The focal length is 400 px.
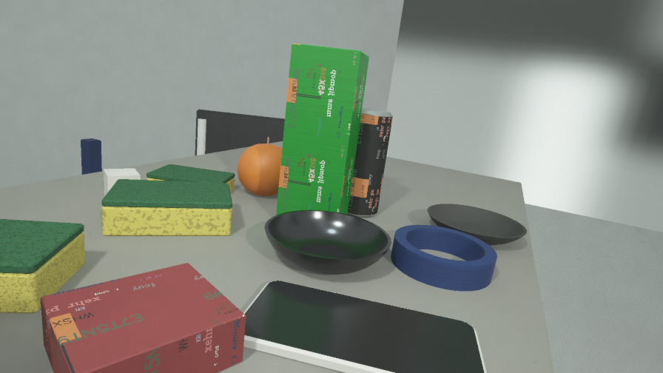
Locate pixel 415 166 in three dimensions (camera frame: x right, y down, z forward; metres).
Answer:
(0.189, -0.044, 0.890)

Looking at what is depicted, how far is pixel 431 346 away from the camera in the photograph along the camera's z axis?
0.251m

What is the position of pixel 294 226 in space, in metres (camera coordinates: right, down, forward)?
(-0.038, 0.041, 0.399)

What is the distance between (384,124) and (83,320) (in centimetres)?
36.0

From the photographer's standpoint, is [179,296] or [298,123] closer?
[179,296]

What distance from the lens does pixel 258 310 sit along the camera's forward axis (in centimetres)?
26.6

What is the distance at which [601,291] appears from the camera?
2.348 m

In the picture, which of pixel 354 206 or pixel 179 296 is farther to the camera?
pixel 354 206

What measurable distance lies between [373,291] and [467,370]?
0.106m

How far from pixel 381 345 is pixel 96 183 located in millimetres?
431

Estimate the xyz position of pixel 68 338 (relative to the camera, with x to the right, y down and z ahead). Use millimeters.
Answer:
(-123, 71, 185)

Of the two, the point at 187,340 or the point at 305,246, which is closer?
the point at 187,340

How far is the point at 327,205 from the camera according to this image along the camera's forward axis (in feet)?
1.418

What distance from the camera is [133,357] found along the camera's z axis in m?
0.180

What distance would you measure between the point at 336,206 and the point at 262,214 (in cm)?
9.6

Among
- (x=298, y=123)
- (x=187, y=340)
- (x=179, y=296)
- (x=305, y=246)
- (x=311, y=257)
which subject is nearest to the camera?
(x=187, y=340)

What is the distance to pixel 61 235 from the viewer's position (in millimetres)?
280

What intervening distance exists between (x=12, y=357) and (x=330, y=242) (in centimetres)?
25.7

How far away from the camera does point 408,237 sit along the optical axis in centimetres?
41.0

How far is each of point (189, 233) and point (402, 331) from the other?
0.227 m

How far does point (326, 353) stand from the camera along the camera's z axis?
0.763 ft

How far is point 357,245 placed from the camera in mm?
393

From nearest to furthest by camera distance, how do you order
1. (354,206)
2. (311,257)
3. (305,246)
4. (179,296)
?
(179,296) < (311,257) < (305,246) < (354,206)
